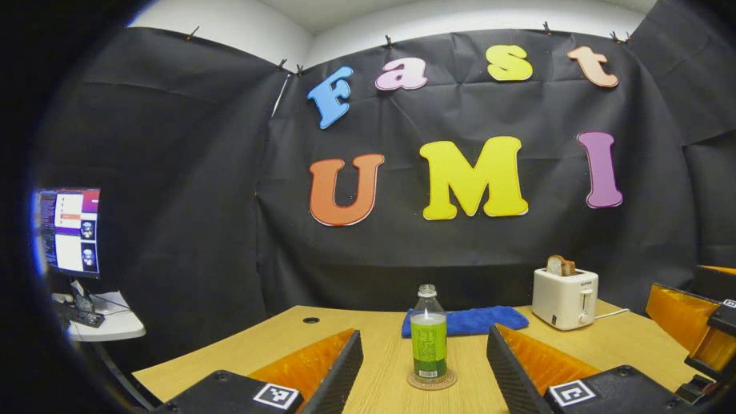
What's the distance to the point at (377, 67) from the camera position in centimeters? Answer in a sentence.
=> I'd say 102.3 centimeters.
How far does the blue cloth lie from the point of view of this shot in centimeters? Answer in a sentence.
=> That's 54.3 centimeters.
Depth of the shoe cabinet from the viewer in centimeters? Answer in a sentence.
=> I can't spot any shoe cabinet.
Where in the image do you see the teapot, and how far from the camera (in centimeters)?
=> I don't see any teapot in this image.
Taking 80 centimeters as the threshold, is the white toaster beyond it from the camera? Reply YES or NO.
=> NO
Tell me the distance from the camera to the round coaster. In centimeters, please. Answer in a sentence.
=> That's 30.9 centimeters.
